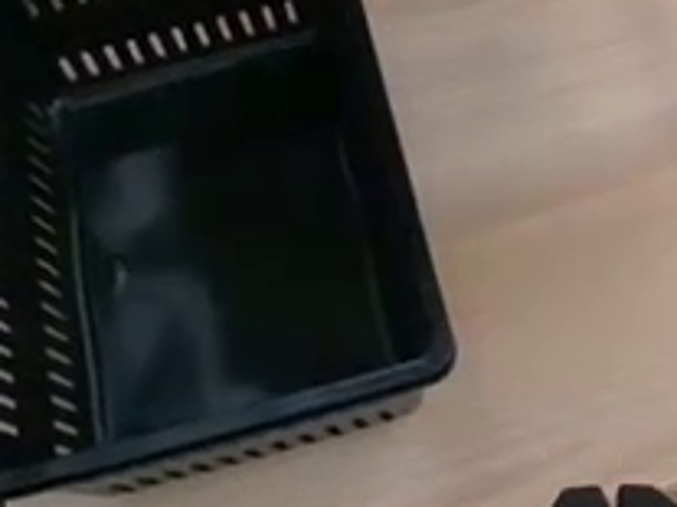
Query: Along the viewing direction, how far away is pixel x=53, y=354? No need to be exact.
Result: 30 centimeters
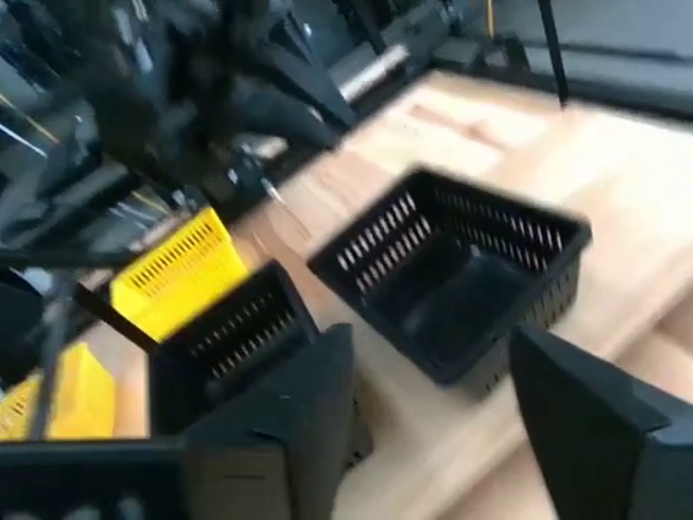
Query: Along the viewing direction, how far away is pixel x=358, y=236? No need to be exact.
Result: 35 centimeters
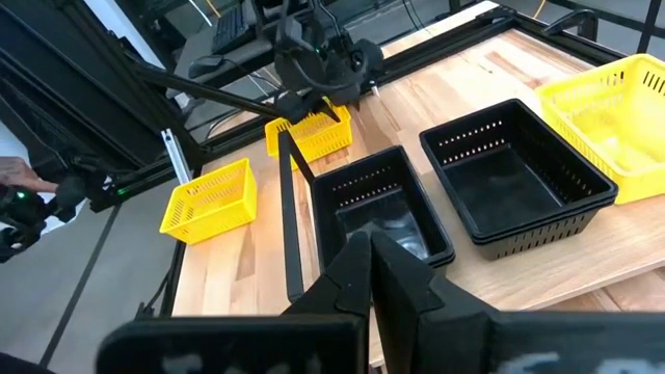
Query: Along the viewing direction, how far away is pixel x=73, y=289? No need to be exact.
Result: 221 centimeters
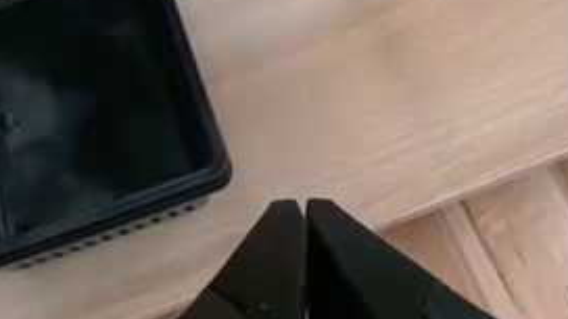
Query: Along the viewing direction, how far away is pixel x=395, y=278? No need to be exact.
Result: 8 centimeters
